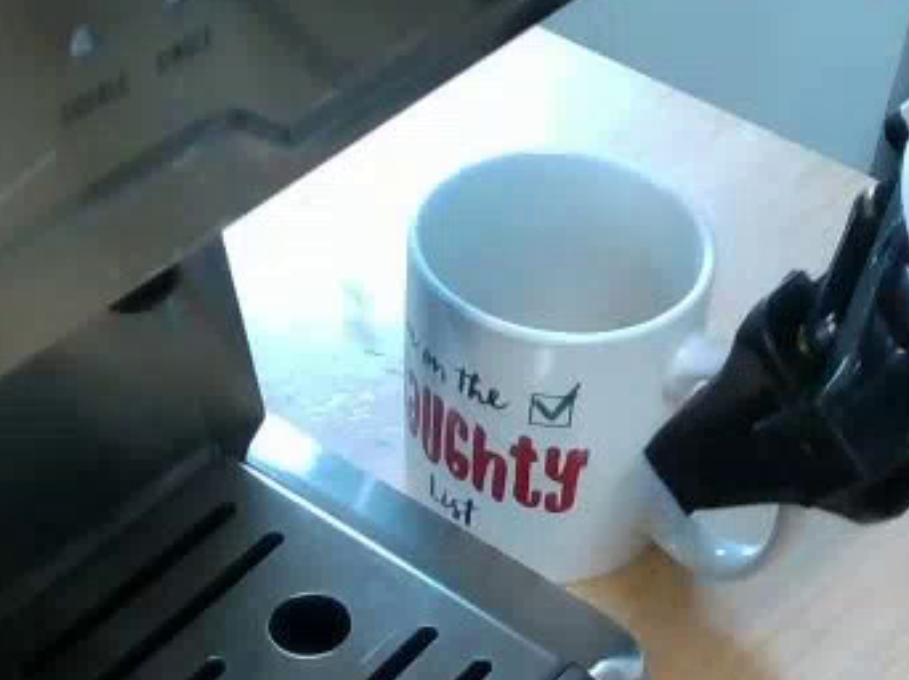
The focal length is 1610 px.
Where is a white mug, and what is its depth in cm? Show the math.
Pixel: (559, 269)
Endpoints: (579, 154), (593, 576)
Size in pixels = √((593 − 579)² + (576 − 154)²) = 422 px
Real size ≈ 11.8 cm
Distance = focal length × real size / size in pixels = 1610 × 11.8 / 422 = 45.0 cm
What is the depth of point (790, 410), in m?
0.366
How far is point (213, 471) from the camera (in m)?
0.400
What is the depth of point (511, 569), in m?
0.393
